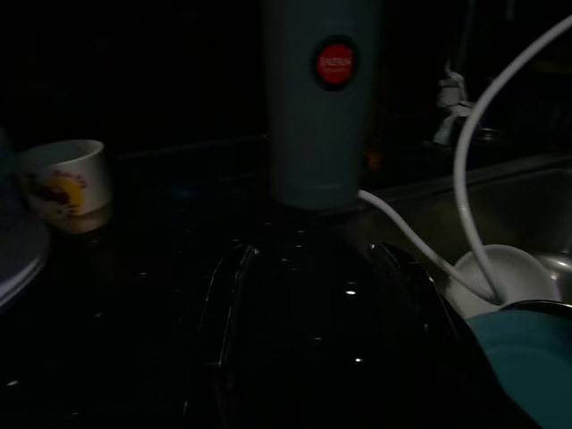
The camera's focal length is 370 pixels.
> Has the surface at [180, 197] got more than 70 cm of space between it and the camera? Reply YES or NO.
NO
> How far does the camera sit from the surface at [307, 298]?
29.0 cm
> Quick check: how far is the surface at [374, 154] from the surface at [99, 153]?
35.2 cm
> farther from camera: the surface at [88, 233] than the surface at [334, 262]? Reply YES or NO.
YES
> Pick the farther one: the surface at [25, 225] or the surface at [374, 154].
The surface at [374, 154]
> Find the depth of the surface at [99, 153].
39.4 cm
> Could you tell me how far apart the surface at [307, 298] and the surface at [180, 197] really are?
26.0 cm
> If I drew a straight line from the surface at [334, 262] to the surface at [25, 225], how long would it be?
31.4 cm
